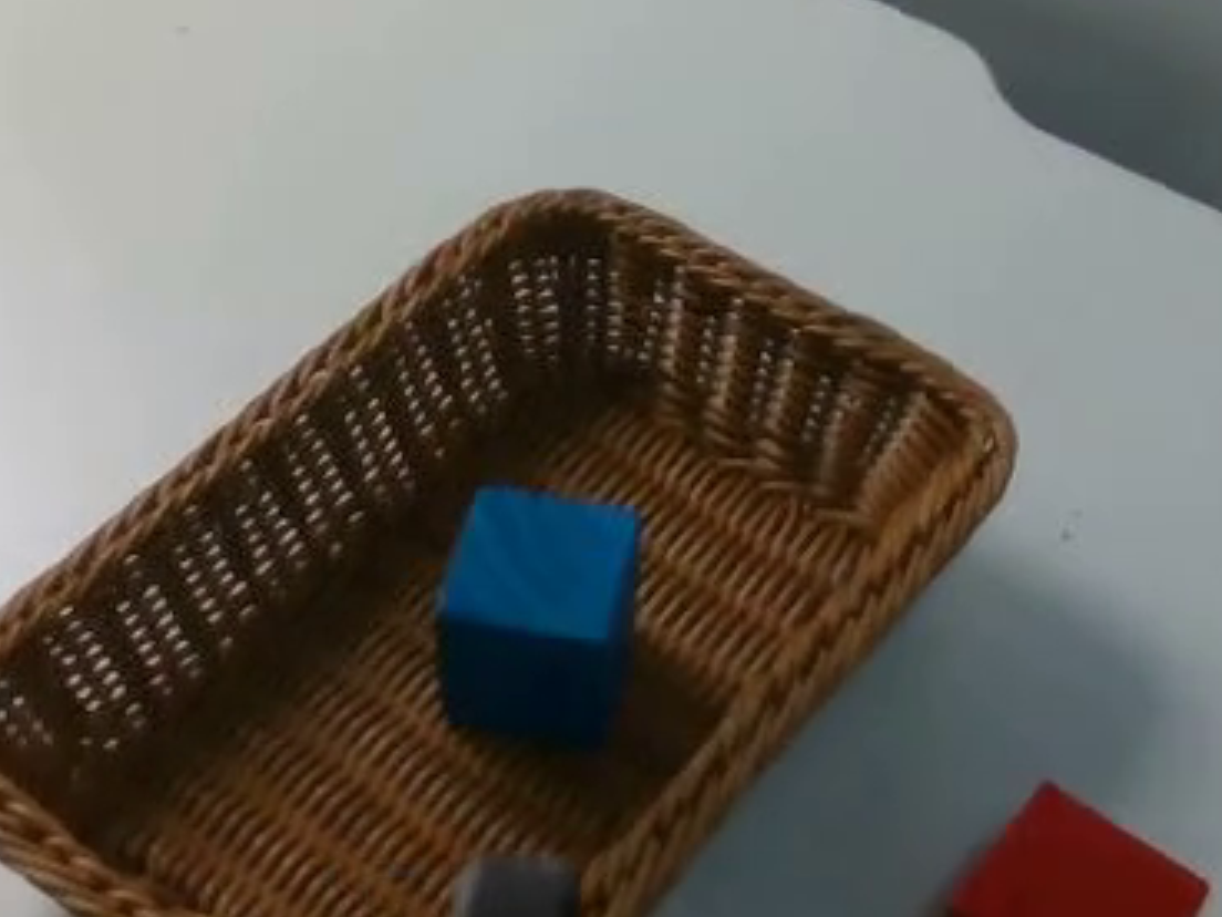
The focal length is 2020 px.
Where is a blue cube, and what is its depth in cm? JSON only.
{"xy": [536, 606], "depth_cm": 56.4}
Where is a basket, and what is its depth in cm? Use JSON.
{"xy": [197, 739], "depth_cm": 60.2}
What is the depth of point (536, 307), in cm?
68.5
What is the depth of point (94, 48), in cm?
85.4
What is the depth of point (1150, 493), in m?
0.668
